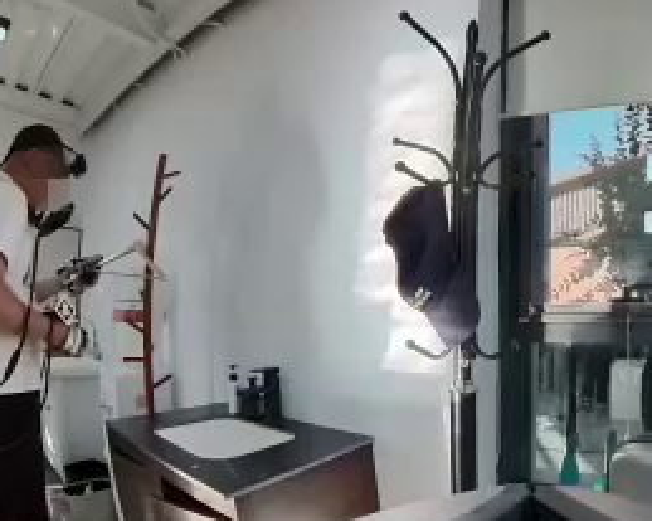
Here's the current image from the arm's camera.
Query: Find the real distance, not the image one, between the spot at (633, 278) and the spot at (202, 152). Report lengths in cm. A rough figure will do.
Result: 190 centimetres
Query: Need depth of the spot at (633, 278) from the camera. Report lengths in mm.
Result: 803 millimetres
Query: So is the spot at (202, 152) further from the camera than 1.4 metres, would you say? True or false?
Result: true
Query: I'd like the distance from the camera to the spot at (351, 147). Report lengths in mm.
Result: 1256 millimetres
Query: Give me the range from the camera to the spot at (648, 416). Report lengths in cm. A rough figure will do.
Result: 73 centimetres
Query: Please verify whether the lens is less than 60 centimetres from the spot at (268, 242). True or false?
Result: false
